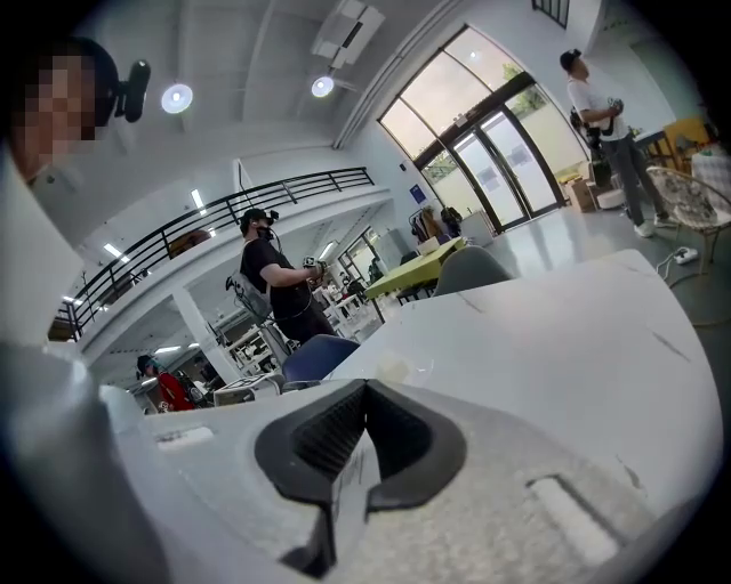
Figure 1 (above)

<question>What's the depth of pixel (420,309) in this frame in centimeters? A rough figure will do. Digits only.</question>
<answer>52</answer>
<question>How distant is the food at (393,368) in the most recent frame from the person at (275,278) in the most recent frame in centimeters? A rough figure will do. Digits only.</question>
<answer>77</answer>
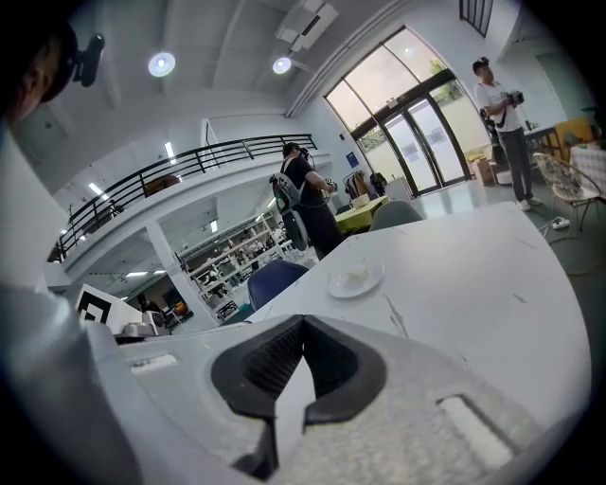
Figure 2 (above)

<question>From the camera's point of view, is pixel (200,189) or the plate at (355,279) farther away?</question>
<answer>pixel (200,189)</answer>
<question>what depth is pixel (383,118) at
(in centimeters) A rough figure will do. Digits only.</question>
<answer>279</answer>
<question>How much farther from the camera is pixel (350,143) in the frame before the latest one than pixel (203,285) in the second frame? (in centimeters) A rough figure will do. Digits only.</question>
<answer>162</answer>
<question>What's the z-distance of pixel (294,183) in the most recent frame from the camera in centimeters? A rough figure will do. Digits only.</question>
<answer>116</answer>
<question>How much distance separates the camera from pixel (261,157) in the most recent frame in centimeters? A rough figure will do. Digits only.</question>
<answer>317</answer>
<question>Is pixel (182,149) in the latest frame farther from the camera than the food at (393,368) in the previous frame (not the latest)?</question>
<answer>Yes.</answer>
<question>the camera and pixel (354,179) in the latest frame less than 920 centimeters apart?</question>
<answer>Yes.</answer>
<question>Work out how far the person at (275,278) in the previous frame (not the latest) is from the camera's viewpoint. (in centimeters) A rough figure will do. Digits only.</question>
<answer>85</answer>
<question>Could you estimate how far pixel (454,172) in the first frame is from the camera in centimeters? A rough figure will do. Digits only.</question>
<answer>315</answer>
